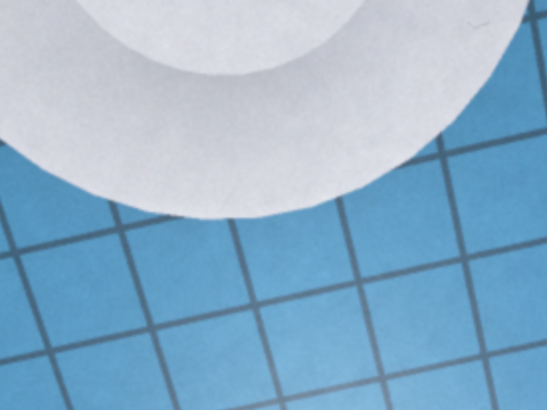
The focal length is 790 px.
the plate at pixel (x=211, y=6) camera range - 18.3 centimeters
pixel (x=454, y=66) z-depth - 17.1 centimeters
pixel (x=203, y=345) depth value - 20.7 centimeters
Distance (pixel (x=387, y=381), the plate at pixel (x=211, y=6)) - 10.4 centimeters
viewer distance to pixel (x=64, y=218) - 20.3 centimeters
